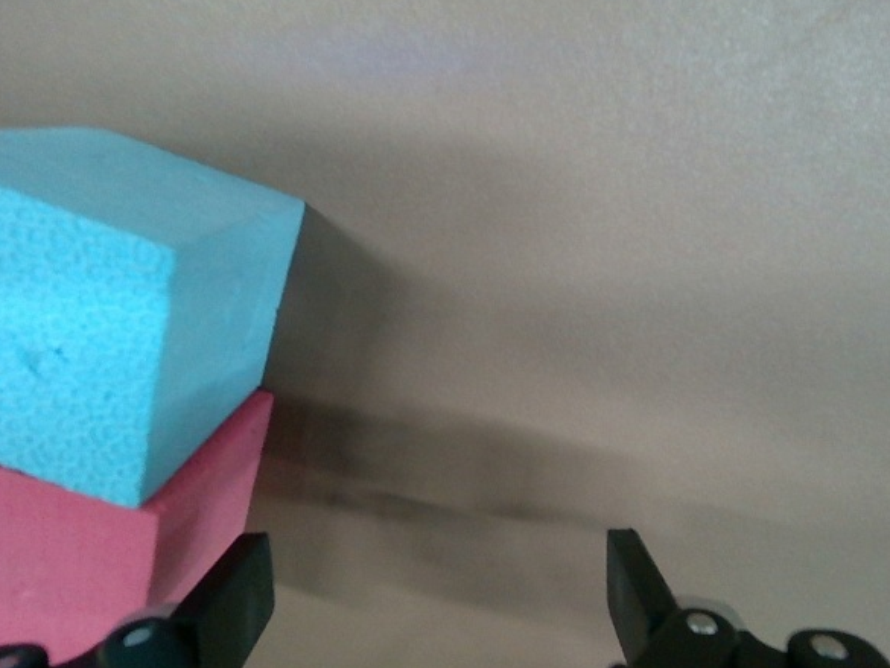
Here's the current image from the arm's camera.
Question: I want to know how far the blue block @ <127, 309> is from the camera. Roughly is fine.
Answer: Roughly 103 mm.

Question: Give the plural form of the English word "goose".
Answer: Geese.

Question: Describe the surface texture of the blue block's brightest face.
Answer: It has a bumpy, pebbled texture like cellular foam.

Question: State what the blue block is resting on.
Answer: A pink block.

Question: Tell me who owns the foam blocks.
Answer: Can't tell from the photo.

